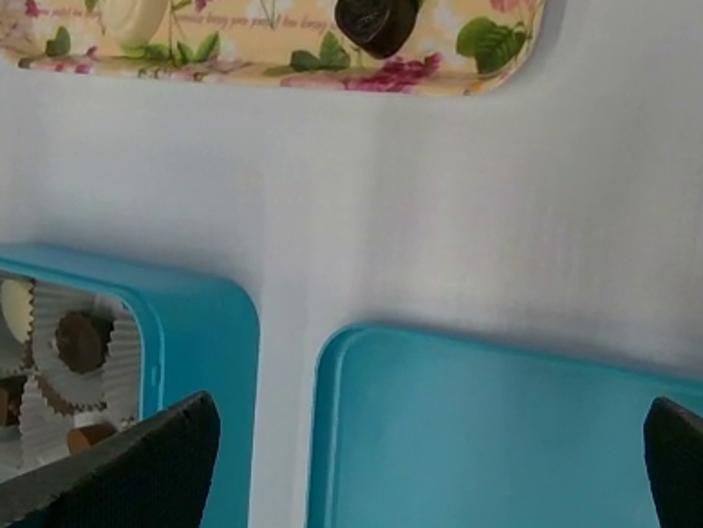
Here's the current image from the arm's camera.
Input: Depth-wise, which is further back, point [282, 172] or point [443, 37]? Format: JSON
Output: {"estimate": "point [282, 172]"}
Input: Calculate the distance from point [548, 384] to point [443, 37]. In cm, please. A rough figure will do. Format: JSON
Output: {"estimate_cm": 13}
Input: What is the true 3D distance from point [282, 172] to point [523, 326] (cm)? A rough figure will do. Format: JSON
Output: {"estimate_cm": 12}
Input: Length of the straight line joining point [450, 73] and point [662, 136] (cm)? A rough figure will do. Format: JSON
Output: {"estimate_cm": 8}
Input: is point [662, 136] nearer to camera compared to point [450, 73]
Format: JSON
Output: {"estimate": true}
